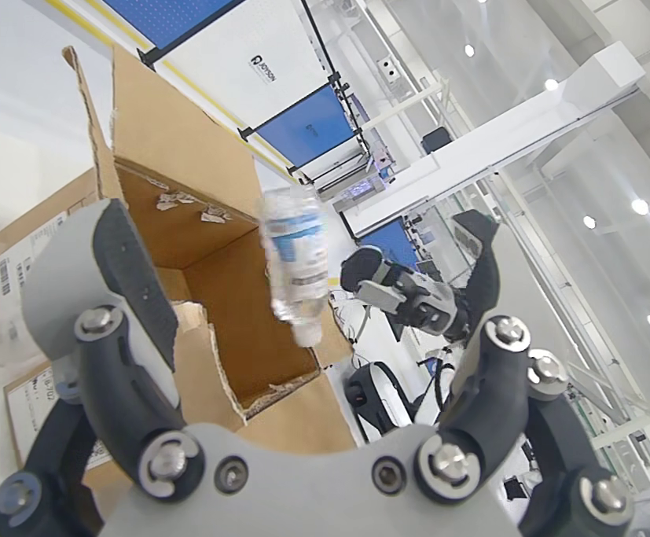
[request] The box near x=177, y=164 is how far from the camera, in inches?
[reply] Along the camera's viewing axis, the box near x=177, y=164 is 15.0 inches out.
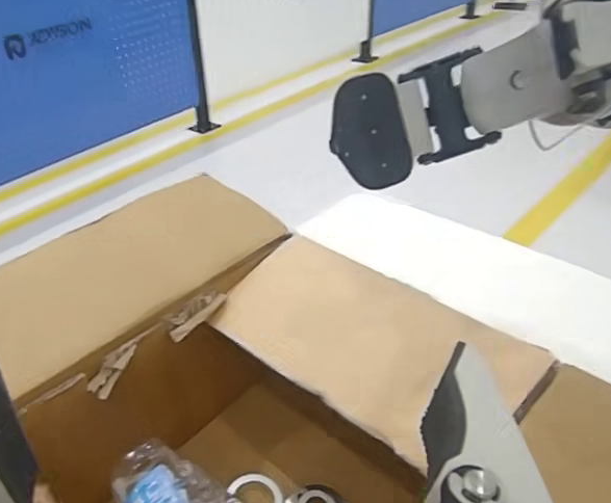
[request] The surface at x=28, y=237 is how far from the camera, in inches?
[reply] Along the camera's viewing axis, the surface at x=28, y=237 is 73.2 inches out.
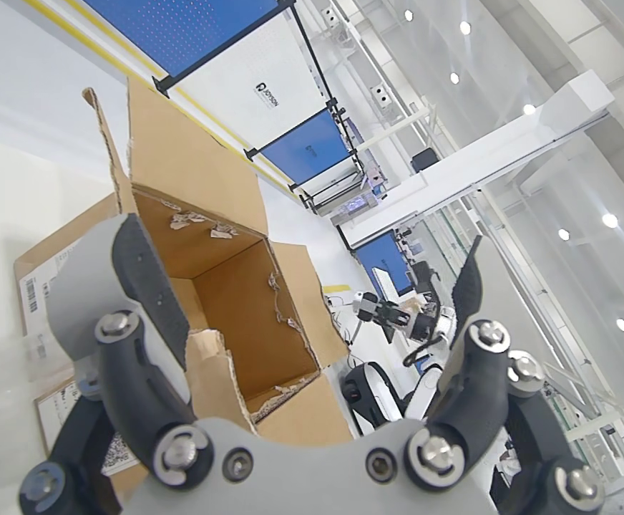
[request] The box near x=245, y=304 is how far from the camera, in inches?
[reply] Along the camera's viewing axis, the box near x=245, y=304 is 22.4 inches out.
